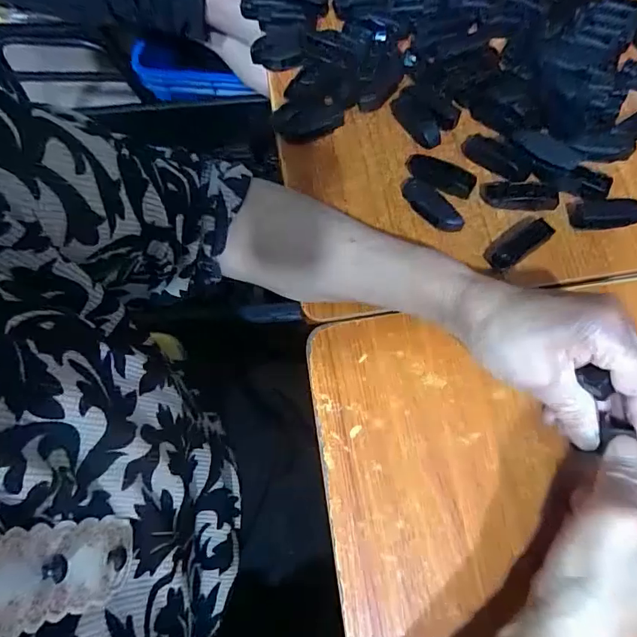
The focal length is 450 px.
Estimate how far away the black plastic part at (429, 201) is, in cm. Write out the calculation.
Edges: (404, 181), (458, 231)
True size: about 6.0 cm
Size in the image = sqrt((458 - 404)^2 + (231 - 181)^2) = 74 px
Depth = focal length * true size / size in the image = 450 * 6.0 / 74 = 36.5 cm
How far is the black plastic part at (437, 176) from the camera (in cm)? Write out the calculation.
Edges: (408, 157), (473, 190)
True size: about 5.9 cm
Size in the image = sqrt((473 - 408)^2 + (190 - 157)^2) = 73 px
Depth = focal length * true size / size in the image = 450 * 5.9 / 73 = 36.4 cm
